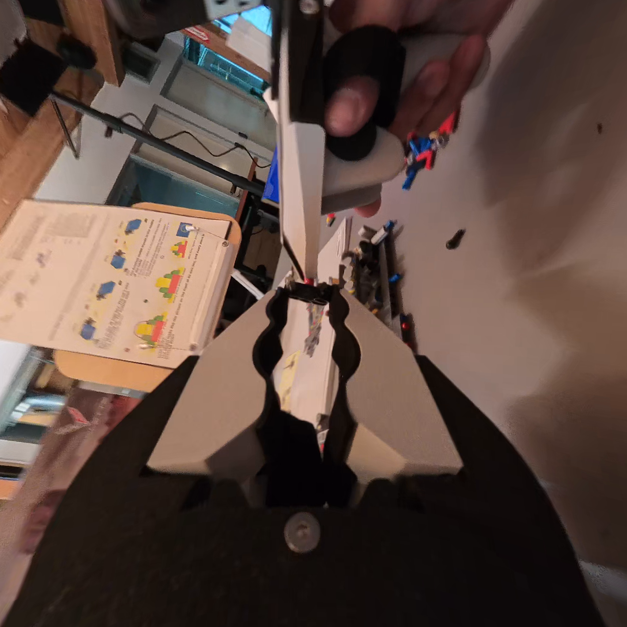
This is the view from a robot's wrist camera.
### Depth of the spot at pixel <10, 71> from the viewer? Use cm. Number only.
61.1

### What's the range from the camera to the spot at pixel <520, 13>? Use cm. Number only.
20.2

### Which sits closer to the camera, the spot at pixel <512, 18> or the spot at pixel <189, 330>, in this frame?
spot at pixel <512, 18>

